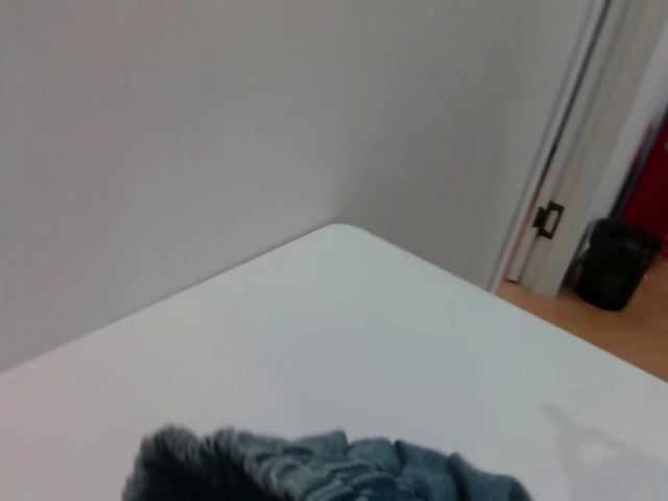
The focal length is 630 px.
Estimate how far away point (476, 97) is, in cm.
83.1
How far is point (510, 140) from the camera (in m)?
1.027
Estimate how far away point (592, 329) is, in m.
2.070
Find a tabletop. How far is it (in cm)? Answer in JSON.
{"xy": [344, 333], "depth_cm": 49.7}
